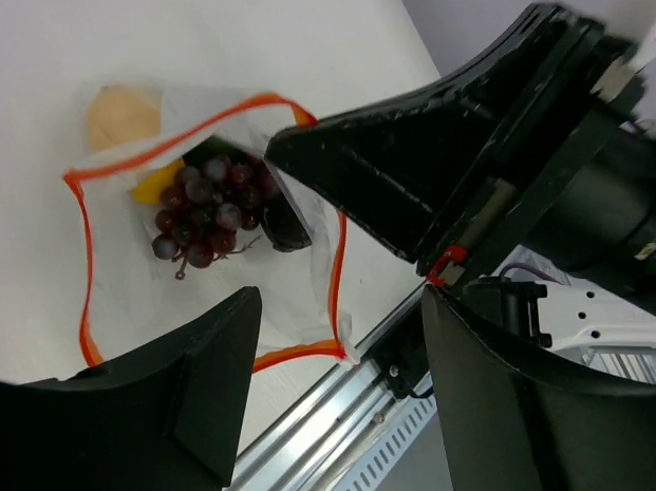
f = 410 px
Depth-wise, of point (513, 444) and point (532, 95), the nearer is point (513, 444).
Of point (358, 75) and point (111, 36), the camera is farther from point (358, 75).
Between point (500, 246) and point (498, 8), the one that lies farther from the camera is point (498, 8).
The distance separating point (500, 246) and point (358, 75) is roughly 44 cm.
